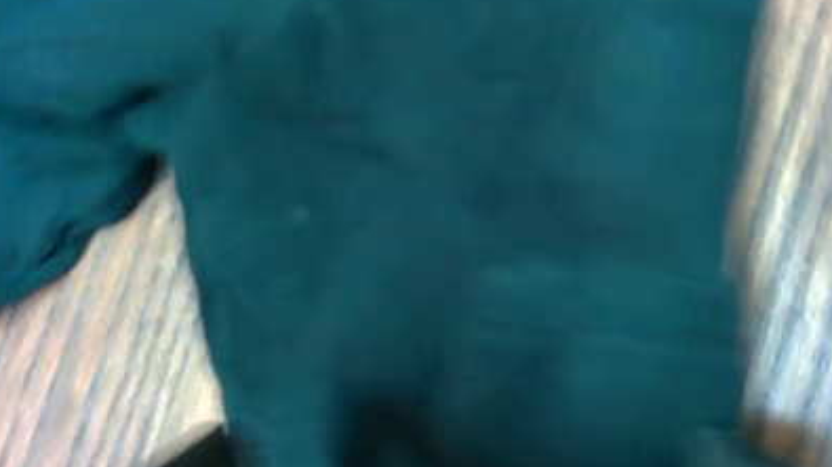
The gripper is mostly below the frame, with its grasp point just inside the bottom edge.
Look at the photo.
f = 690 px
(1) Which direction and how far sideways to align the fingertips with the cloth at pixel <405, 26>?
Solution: 13 mm to the left
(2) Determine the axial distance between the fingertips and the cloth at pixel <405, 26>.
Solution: 60 mm
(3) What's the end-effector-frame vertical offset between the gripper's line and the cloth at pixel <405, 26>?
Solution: 49 mm up
